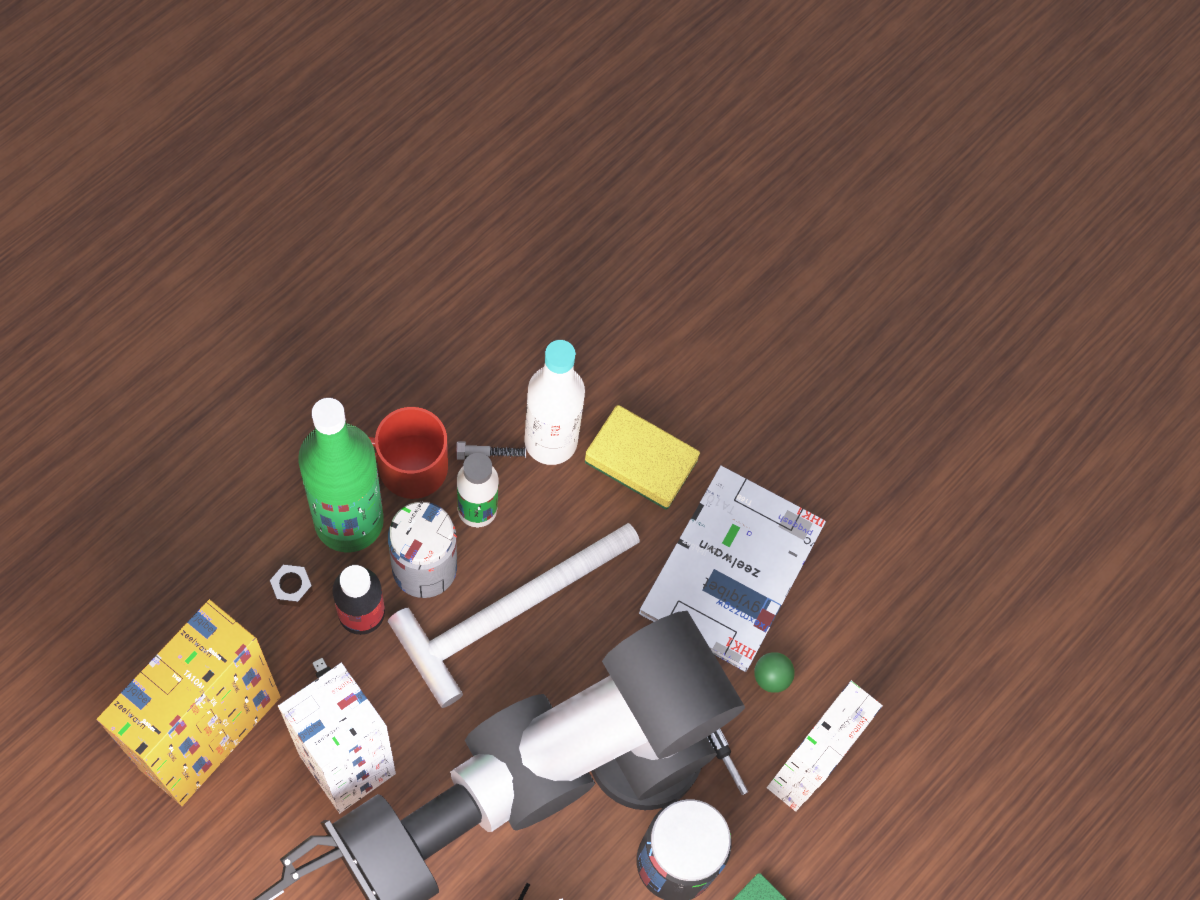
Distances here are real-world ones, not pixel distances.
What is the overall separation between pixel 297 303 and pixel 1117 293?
3.169ft

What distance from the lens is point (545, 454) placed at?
1966 mm

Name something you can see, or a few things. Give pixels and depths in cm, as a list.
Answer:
- bottle (341,480): 175.5 cm
- box (339,737): 163.8 cm

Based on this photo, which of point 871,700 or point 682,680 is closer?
point 682,680

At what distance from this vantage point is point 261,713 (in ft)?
6.074

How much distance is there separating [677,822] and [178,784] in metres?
0.494

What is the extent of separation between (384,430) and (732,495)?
1.278ft

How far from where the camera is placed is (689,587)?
1.931 m

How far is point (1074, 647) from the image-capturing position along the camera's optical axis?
6.407 feet

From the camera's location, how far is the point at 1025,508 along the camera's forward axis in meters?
2.010

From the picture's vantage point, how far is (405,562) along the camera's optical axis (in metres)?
1.826

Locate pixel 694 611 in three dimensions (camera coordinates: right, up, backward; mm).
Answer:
(102, -174, -1922)

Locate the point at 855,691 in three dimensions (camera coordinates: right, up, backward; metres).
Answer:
(0.250, -0.236, -1.742)

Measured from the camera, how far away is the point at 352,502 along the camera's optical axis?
180.0 cm

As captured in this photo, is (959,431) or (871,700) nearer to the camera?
(871,700)

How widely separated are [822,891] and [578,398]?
56.8cm

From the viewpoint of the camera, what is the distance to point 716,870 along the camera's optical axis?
1698 mm
